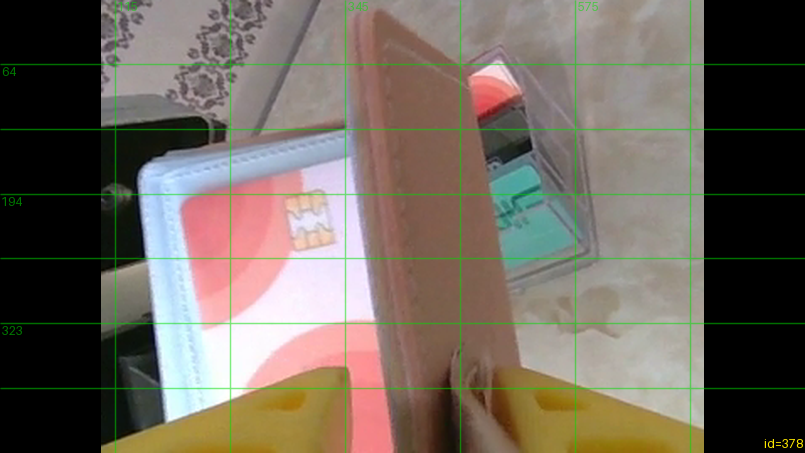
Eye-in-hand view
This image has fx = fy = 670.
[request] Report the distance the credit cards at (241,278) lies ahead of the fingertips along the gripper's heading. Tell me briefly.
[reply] Roughly 43 millimetres ahead of the tips.
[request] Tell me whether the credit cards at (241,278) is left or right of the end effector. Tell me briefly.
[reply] The credit cards at (241,278)? left.
